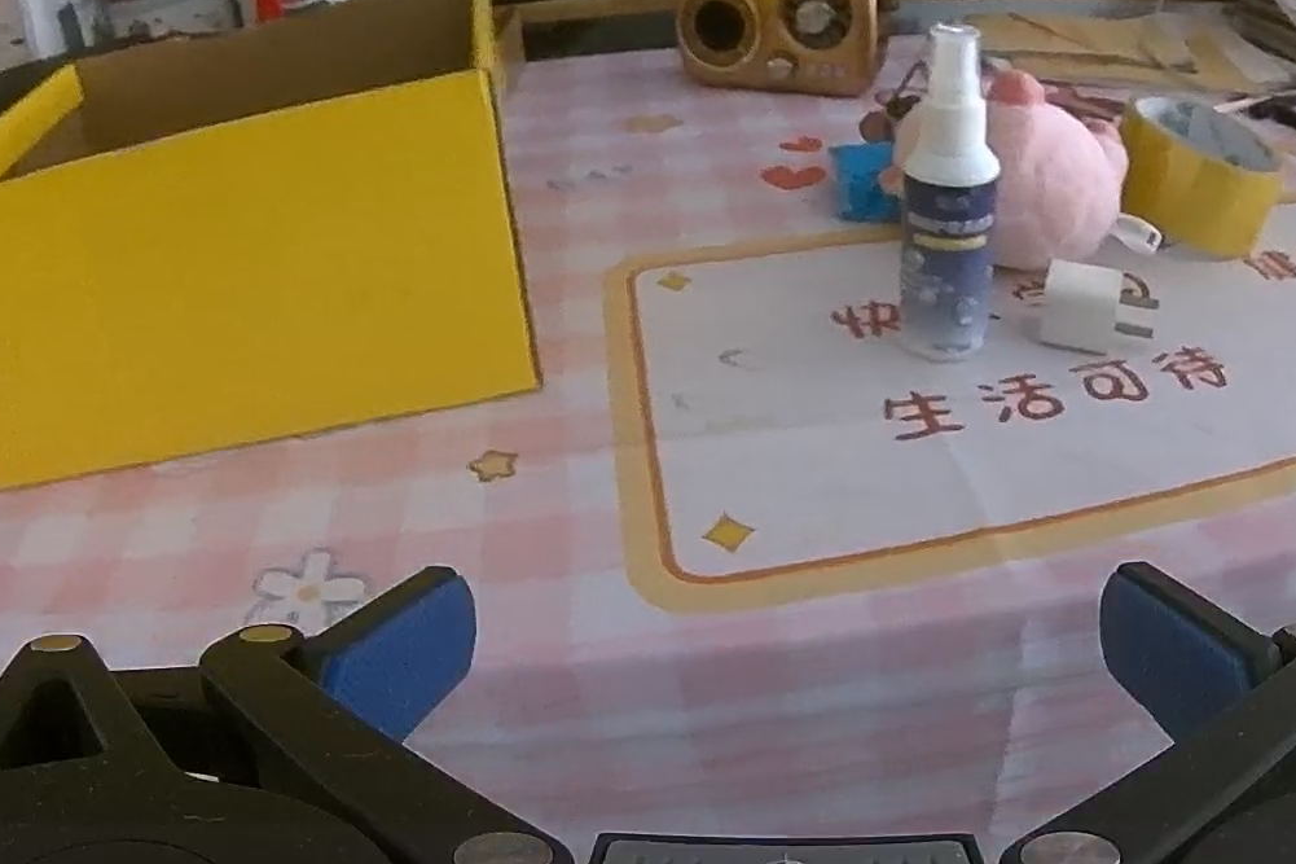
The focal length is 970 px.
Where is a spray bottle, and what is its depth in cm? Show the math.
Position in the image: (949, 172)
Edges: (902, 192), (996, 192)
Span in the image = 996 - 902 = 94 px
True span ≈ 3.1 cm
Distance = focal length * true span / span in the image = 970 * 3.1 / 94 = 32.0 cm
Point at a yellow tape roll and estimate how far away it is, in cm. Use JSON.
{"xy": [1200, 172], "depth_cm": 39.5}
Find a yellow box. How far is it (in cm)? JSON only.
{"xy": [244, 237], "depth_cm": 26.6}
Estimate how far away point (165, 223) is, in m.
0.252
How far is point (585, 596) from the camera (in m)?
0.254
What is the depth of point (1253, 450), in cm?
29.8
